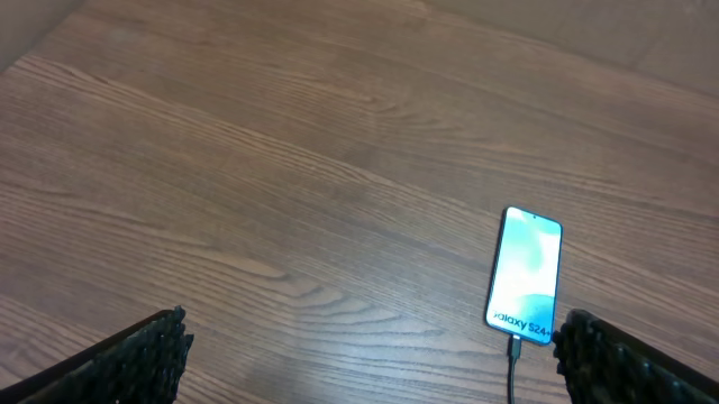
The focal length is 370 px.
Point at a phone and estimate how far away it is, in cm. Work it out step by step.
Pixel: (522, 293)
Edges: (493, 269), (557, 280)
Span in pixels = √((557 - 493)² + (280 - 269)²) = 65 px
Physical span ≈ 7.8 cm
Depth = focal length · physical span / span in pixels = 370 · 7.8 / 65 = 44.4 cm
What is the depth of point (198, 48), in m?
0.54
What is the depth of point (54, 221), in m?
0.40
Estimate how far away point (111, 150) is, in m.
0.45
